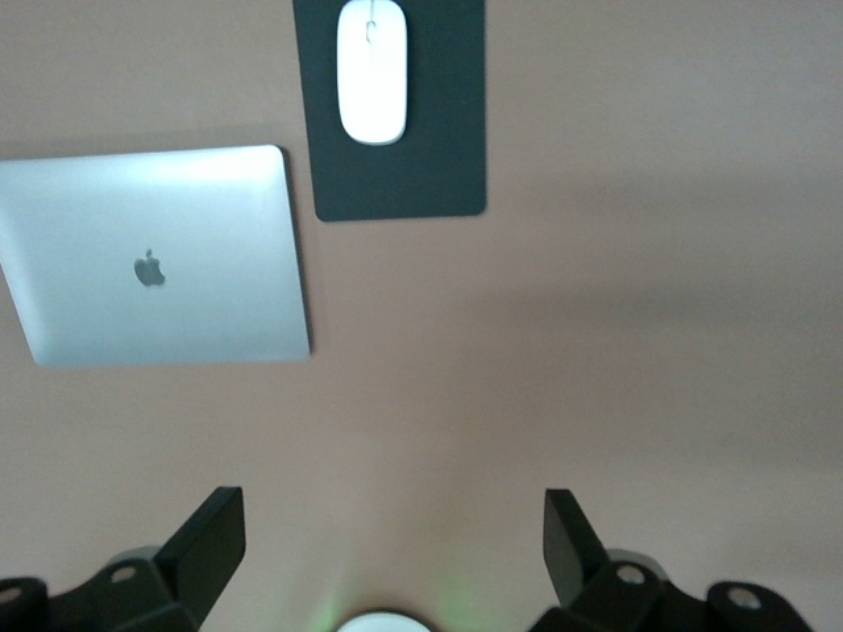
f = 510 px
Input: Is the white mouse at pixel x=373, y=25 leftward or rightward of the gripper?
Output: Looks like left.
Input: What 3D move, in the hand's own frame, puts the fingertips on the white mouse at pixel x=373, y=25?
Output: The gripper should go 1.3 inches to the left, 11.2 inches up and 11.1 inches forward.
